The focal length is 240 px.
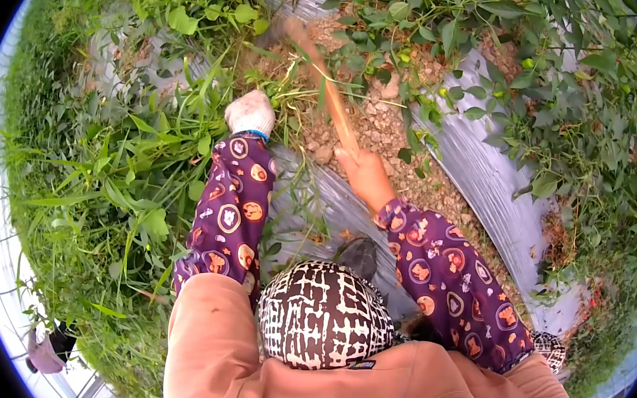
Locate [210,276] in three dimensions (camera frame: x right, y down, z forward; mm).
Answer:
(-114, 83, 220)

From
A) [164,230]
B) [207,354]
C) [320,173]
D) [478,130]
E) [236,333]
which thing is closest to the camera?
[207,354]

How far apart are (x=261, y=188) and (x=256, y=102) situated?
20.1 cm

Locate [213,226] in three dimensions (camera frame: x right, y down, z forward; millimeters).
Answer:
(-135, 36, 279)

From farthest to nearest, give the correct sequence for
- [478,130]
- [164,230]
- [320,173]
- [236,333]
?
[320,173]
[478,130]
[164,230]
[236,333]

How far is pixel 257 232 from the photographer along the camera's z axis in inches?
12.04

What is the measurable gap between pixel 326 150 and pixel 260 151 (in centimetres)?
17.7

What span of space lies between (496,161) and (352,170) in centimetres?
32.3

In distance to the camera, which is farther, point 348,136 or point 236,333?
point 348,136

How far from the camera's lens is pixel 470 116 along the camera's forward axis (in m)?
0.321

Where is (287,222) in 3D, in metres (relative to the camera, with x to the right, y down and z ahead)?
(-0.072, 0.053, 0.538)

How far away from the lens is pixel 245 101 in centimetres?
42.9

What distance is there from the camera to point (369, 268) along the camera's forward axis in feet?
1.759

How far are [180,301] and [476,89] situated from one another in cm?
58.5

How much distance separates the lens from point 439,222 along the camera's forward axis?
1.019ft

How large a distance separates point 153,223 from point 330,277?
299 mm

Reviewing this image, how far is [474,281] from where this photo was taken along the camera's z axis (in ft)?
0.728

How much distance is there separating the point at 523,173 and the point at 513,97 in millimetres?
178

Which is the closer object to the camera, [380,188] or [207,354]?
[207,354]

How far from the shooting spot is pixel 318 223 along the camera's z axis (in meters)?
0.513

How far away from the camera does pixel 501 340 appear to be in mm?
160

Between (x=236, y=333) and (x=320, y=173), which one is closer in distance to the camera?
(x=236, y=333)

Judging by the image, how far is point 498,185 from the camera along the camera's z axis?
16.29 inches
